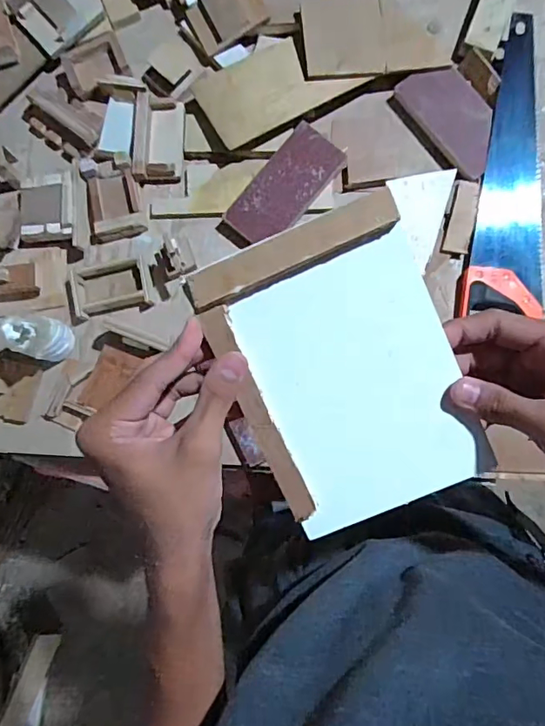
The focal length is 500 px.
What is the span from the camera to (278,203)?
763 millimetres

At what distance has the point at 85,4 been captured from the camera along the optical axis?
823 millimetres

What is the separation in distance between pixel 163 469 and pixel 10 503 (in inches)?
57.82

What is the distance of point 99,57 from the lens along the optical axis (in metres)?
0.81

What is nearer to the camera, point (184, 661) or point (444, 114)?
point (184, 661)

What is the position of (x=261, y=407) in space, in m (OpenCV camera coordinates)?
(-0.007, 0.028, 0.309)

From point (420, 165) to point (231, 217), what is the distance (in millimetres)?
312

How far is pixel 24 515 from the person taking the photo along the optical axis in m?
1.49

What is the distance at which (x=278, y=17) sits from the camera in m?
0.80

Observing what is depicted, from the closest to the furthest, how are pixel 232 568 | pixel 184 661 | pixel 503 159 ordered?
pixel 184 661 < pixel 232 568 < pixel 503 159

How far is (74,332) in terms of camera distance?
2.598 feet

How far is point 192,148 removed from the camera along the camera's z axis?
79.1cm

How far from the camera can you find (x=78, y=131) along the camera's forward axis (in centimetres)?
80.7

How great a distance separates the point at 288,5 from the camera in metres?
0.81

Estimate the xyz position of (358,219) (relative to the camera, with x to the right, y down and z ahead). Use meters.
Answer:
(0.050, -0.083, 0.289)

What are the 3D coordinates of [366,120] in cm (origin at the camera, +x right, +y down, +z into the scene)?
(15.1, -39.0, 79.9)

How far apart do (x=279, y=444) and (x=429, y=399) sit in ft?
0.33

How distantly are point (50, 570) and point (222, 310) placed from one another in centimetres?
148.7

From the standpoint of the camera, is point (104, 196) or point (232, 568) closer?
point (232, 568)

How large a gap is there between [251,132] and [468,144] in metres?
0.33

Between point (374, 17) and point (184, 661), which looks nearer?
point (184, 661)

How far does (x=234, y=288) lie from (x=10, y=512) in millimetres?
1512

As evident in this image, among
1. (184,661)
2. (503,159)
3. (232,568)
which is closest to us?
(184,661)
